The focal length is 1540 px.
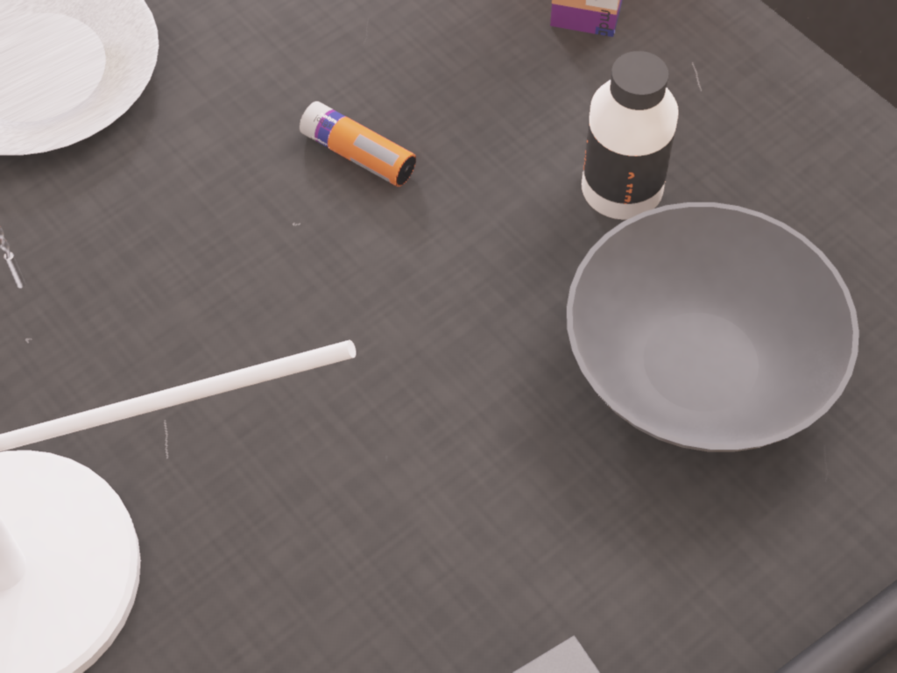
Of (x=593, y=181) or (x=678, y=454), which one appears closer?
(x=678, y=454)

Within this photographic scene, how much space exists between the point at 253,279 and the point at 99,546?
0.593 feet

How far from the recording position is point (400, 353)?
0.842 metres

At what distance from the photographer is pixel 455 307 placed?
857 millimetres

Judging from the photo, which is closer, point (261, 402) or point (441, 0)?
point (261, 402)

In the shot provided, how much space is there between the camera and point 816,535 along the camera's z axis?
785 mm

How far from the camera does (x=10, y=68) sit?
943mm

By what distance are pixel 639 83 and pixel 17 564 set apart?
1.309ft

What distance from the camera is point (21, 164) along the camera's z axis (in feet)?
2.985

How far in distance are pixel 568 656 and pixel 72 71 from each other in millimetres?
485

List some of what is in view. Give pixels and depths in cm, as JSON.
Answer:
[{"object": "bowl", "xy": [712, 326], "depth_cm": 84.5}, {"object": "battery", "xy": [357, 144], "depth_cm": 89.2}]

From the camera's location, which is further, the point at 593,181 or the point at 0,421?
the point at 593,181

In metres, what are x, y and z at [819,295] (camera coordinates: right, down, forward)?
(0.198, -0.022, 0.822)

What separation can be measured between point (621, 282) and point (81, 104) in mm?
344

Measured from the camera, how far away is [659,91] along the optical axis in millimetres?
810

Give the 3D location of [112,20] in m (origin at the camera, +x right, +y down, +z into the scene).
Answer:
(-0.208, -0.195, 0.955)

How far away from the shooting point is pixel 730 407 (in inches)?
32.25

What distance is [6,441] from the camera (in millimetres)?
644
